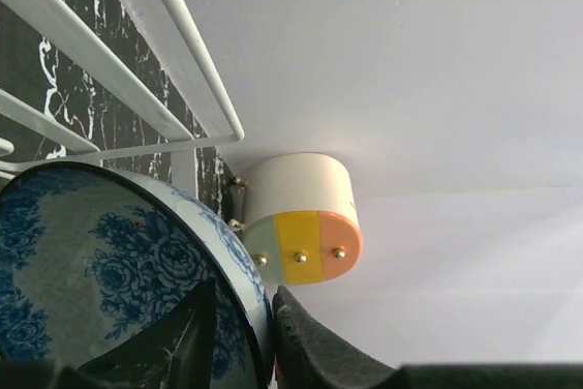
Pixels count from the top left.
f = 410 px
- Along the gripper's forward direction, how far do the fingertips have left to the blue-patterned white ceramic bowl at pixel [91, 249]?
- 2.1 cm
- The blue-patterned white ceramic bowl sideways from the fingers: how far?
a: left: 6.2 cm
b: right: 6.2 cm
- a: left: 6.2 cm
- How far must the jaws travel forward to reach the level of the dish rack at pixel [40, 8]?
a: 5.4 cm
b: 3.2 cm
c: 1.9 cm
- b: 3.2 cm
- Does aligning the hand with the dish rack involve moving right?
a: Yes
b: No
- b: No
